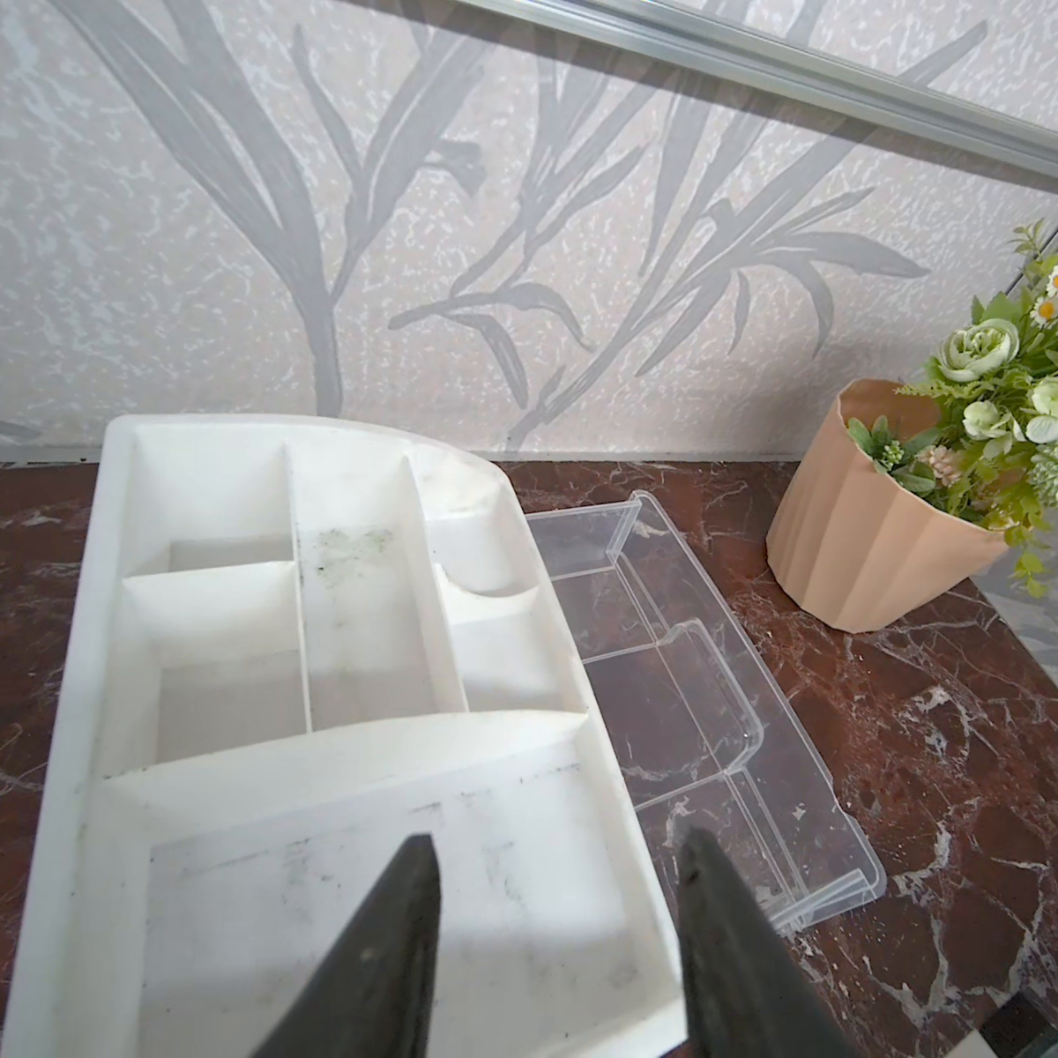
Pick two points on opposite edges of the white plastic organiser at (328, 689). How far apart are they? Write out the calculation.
Real span ≈ 17.6 cm
Opposite edges: (54, 737), (607, 737)
Span in pixels = 607 - 54 = 553 px
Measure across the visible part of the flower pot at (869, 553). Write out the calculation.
Real span ≈ 18.8 cm
Opposite edges: (820, 426), (919, 605)
Span in pixels = sqrt((919 - 820)^2 + (605 - 426)^2) = 205 px
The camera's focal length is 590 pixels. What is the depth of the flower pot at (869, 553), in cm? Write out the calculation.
Distance from the camera = focal length * real span / span in pixels = 590 * 18.8 / 205 = 54.1 cm
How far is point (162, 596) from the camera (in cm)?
20.4
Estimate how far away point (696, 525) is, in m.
0.684
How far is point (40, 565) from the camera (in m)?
0.457
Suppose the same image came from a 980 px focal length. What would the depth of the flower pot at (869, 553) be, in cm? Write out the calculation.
Distance from the camera = focal length * real span / span in pixels = 980 * 18.8 / 205 = 89.9 cm
